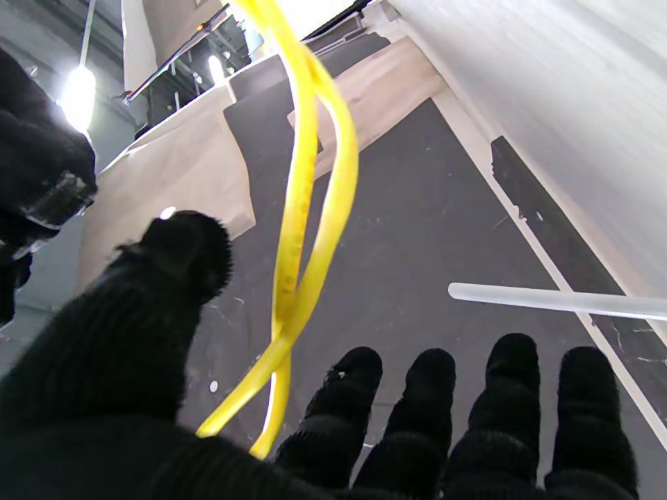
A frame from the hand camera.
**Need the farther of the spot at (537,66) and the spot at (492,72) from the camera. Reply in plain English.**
Seen from the camera, of the spot at (537,66) and the spot at (492,72) the further one is the spot at (492,72).

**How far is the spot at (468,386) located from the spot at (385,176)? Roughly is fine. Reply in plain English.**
The spot at (468,386) and the spot at (385,176) are 409 mm apart.

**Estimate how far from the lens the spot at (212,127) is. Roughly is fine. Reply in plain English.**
The distance from the camera to the spot at (212,127) is 1145 mm.

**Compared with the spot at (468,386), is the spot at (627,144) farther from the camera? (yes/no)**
No

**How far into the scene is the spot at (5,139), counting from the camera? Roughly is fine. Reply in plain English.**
The z-distance from the camera to the spot at (5,139) is 109 mm.

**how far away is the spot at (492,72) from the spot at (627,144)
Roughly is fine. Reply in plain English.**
The straight-line distance between the spot at (627,144) and the spot at (492,72) is 209 mm.

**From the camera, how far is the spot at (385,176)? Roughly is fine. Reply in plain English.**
The estimated depth of the spot at (385,176) from the camera is 723 mm.

